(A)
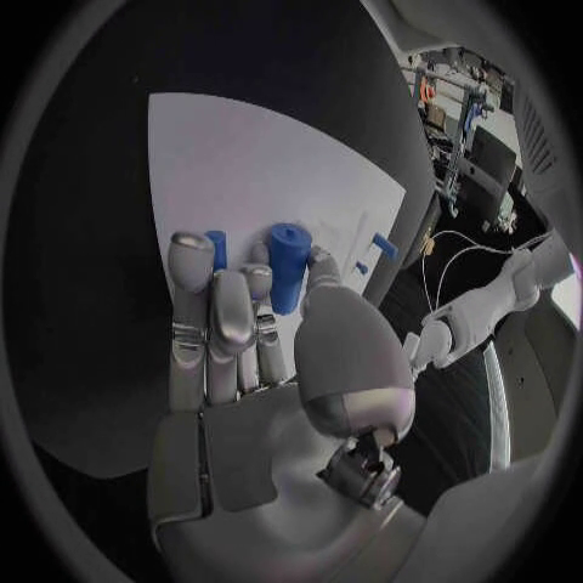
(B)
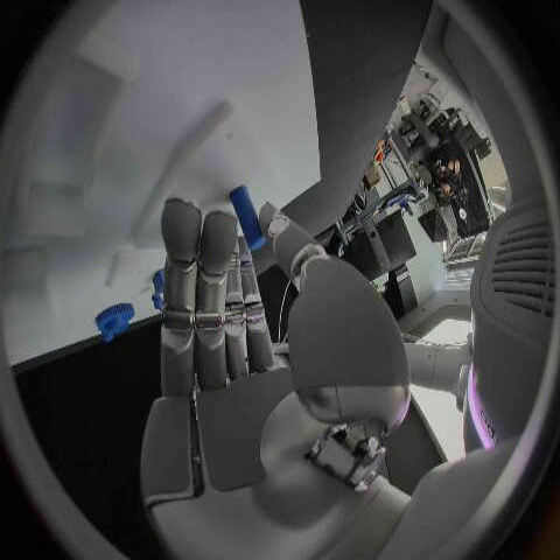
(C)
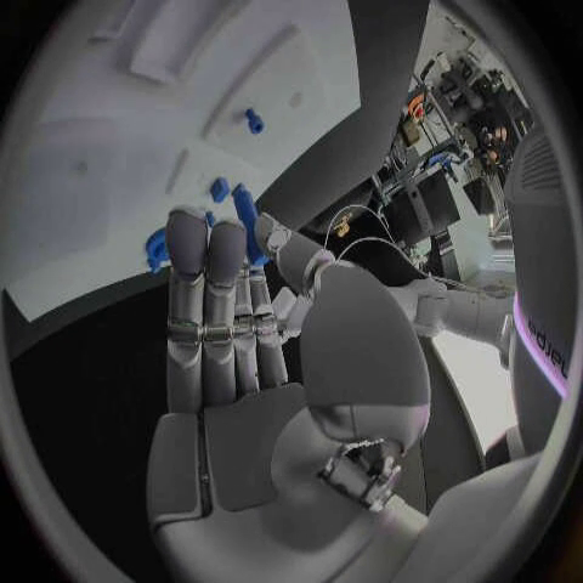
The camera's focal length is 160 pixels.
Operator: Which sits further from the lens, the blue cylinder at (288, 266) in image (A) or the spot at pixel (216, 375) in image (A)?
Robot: the blue cylinder at (288, 266) in image (A)
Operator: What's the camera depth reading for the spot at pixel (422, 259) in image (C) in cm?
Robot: 170.1cm
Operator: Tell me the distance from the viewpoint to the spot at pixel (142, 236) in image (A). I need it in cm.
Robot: 7.3cm
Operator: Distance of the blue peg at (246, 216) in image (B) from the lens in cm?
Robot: 11.4cm
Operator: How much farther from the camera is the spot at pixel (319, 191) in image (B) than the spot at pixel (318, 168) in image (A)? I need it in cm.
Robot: 11.7cm
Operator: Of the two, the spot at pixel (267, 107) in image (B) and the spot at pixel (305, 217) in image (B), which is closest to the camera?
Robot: the spot at pixel (267, 107) in image (B)
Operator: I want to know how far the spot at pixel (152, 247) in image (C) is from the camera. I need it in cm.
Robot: 17.9cm
